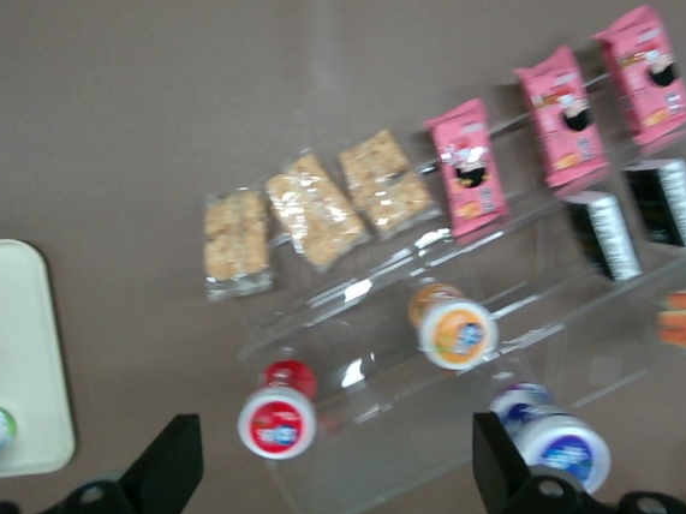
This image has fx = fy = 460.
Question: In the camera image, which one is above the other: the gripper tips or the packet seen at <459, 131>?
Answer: the packet seen at <459, 131>

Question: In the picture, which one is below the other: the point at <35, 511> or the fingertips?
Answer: the point at <35, 511>

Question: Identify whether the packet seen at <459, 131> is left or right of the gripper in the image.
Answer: right

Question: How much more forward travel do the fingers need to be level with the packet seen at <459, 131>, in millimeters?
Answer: roughly 308 mm

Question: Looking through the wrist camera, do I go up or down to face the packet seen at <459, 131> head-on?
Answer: up

